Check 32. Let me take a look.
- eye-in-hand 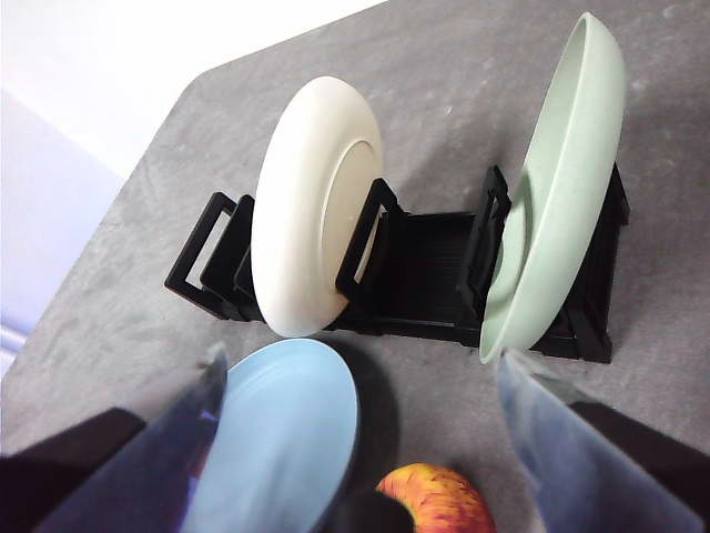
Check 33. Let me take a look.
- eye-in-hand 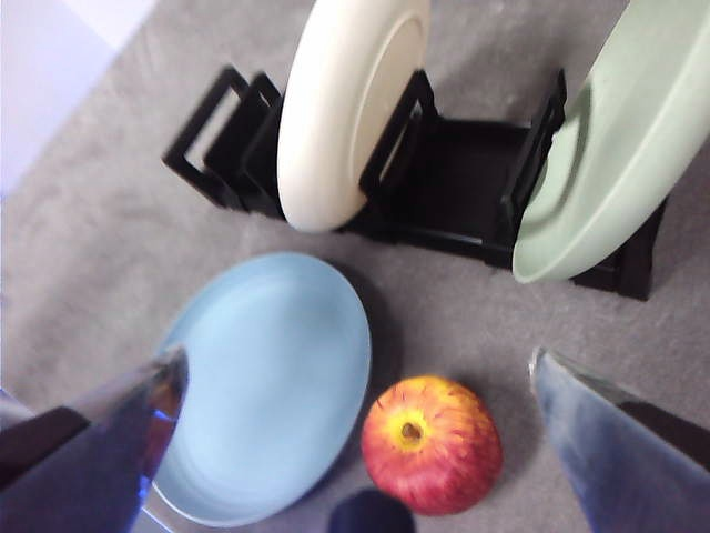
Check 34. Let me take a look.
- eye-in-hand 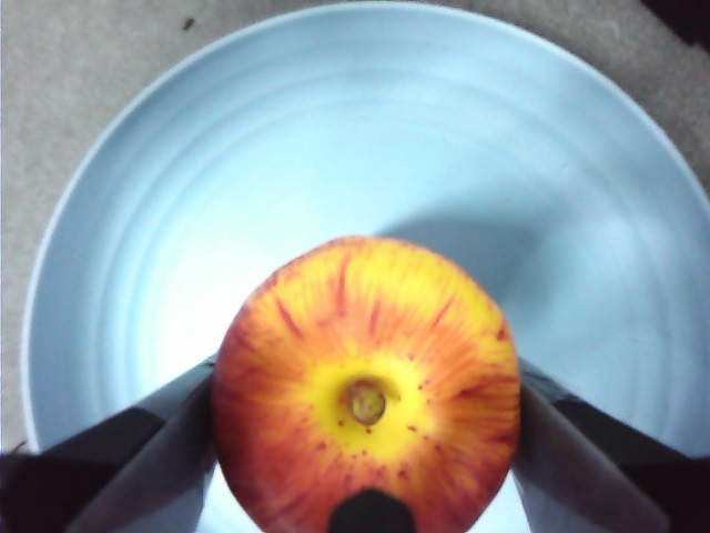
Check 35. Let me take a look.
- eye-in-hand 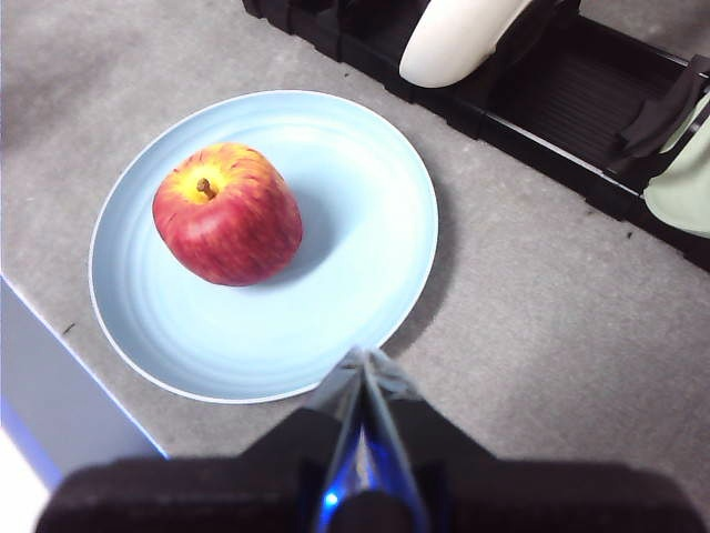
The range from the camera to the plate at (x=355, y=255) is 11.7 inches.
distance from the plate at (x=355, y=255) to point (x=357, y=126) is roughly 3.5 inches
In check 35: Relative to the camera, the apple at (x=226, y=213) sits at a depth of 9.4 inches.
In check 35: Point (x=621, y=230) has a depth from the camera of 11.4 inches.
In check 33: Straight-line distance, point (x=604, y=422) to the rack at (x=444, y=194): 12.1 inches.
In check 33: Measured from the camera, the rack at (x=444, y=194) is 15.5 inches away.
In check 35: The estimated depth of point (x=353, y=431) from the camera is 4.3 inches.
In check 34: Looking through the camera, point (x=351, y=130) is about 6.4 inches away.
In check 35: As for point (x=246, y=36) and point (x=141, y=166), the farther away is point (x=246, y=36).
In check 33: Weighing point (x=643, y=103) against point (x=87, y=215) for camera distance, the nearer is point (x=643, y=103).
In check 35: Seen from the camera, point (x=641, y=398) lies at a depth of 9.8 inches.
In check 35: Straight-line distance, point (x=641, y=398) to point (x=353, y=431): 7.9 inches.
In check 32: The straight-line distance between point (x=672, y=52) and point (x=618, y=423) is 17.0 inches.
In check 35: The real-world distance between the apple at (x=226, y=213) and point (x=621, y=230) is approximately 8.7 inches.
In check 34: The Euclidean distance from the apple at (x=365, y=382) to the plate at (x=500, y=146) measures 3.8 inches.
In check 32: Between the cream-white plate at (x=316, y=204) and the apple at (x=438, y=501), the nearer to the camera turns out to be the apple.
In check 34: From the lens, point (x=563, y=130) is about 6.0 inches away.
